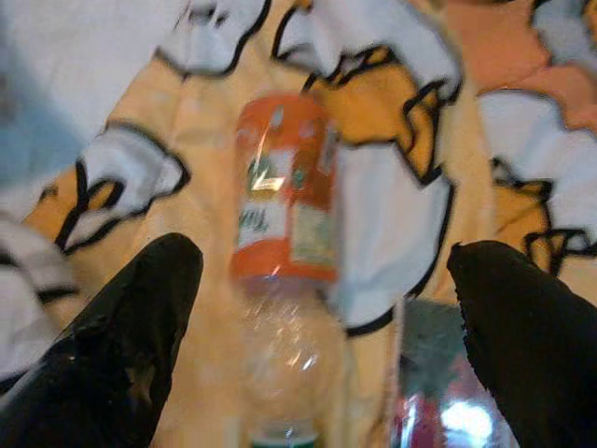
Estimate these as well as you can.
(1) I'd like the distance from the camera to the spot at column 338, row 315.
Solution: 20 cm
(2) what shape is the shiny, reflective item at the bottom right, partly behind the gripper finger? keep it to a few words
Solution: rectangular, with straight edges
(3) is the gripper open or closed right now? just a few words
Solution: it's open
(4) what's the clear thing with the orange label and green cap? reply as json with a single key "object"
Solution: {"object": "plastic bottle"}
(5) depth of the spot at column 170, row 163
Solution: 22 cm
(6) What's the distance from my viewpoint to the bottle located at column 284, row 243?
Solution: 18 cm
